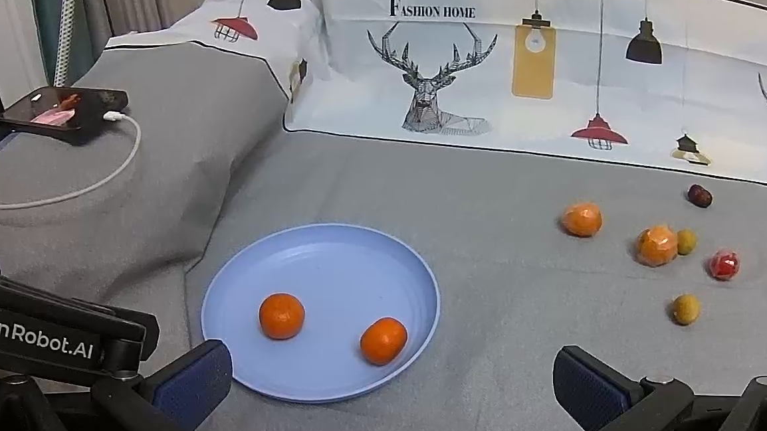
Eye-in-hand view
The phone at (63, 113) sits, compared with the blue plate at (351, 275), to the left in the photo.
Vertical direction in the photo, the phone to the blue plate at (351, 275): down.
